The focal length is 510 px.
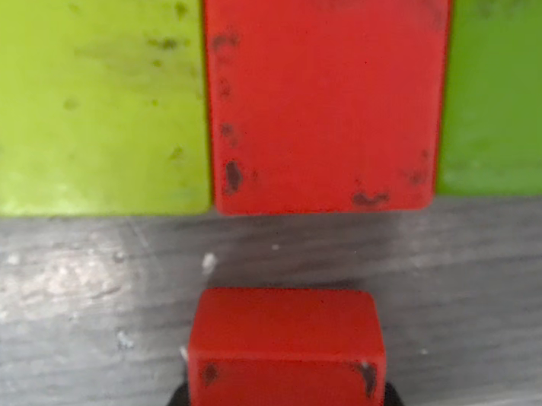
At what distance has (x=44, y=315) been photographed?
3.73 inches

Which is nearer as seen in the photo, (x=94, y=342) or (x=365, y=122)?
(x=365, y=122)

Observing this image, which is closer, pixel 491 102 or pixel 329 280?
pixel 491 102

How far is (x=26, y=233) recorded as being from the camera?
0.288 ft

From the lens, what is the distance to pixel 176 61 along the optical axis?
0.06 metres

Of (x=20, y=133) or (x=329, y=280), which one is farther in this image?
(x=329, y=280)

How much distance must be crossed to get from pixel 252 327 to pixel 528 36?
2.16 inches

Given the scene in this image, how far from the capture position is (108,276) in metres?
0.09

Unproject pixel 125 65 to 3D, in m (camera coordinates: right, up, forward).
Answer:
(-0.018, 0.016, 0.062)

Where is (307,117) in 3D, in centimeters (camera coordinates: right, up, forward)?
(0.5, 1.0, 6.3)

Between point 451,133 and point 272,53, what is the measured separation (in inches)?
0.99

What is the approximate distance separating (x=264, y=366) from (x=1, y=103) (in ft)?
0.16

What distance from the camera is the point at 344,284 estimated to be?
0.300 ft

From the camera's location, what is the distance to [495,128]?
0.212ft

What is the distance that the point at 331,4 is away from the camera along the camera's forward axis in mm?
57

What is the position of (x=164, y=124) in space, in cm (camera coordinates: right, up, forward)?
(-1.3, 1.0, 6.5)

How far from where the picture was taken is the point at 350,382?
78 millimetres

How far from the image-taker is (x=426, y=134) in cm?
6.3

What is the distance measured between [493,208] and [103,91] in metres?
0.06

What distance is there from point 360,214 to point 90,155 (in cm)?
4.3
